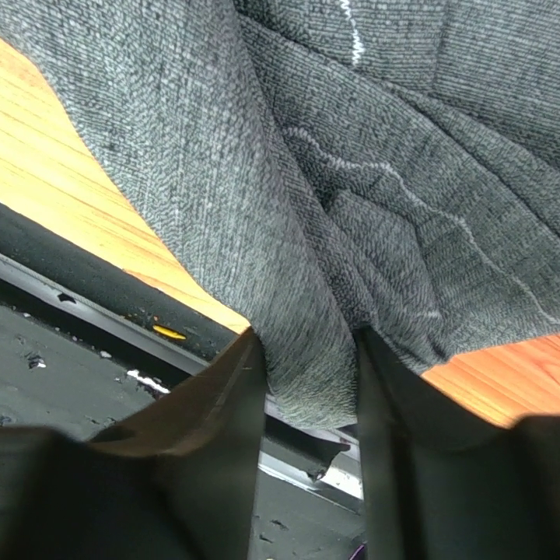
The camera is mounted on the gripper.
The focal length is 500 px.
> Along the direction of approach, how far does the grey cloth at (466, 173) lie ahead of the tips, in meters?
The grey cloth at (466, 173) is 0.010 m ahead.
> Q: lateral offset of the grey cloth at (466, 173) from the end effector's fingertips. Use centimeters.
That's 3.6 cm to the right.
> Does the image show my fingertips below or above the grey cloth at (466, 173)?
The fingertips appear below the grey cloth at (466, 173) in the image.
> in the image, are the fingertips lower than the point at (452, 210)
Yes.
